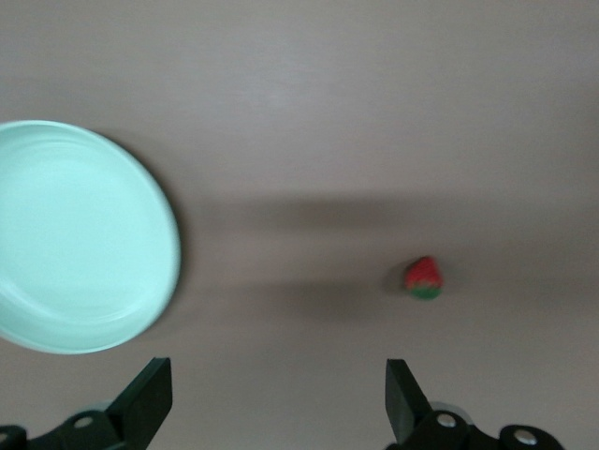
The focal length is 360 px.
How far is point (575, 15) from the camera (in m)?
0.282
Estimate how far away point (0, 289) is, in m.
0.320
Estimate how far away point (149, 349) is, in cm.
34.7
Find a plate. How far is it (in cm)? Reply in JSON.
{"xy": [75, 235], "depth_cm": 31.8}
